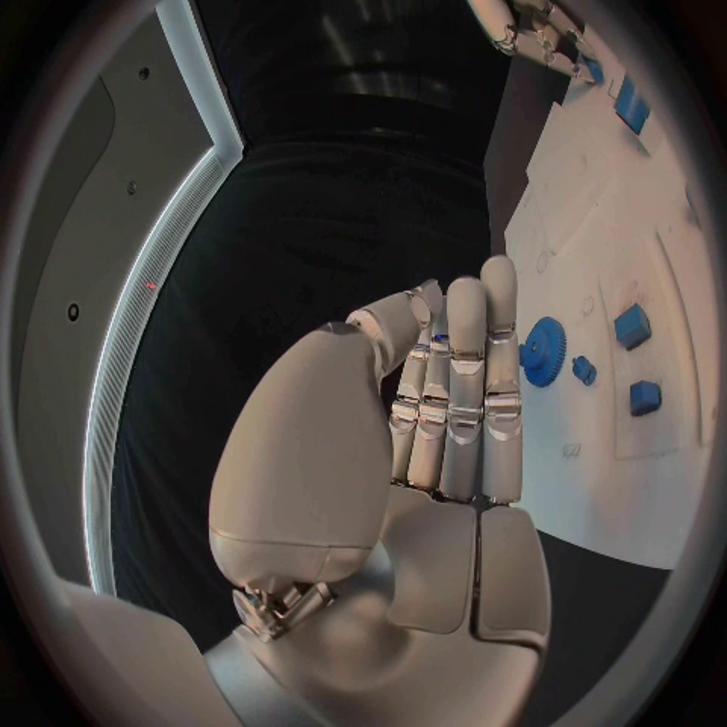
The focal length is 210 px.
Estimate how far from the lens point (x=200, y=479) is.
Answer: 618 millimetres
Please tell me the depth of point (x=309, y=273) as seen from the camera.
Answer: 785 millimetres
What's the length of the vector from point (x=237, y=333) to point (x=288, y=244)?
Answer: 394 millimetres
What is the distance between the camera and point (x=477, y=217)?
Answer: 802 millimetres
depth of point (x=237, y=333)
Answer: 750 millimetres
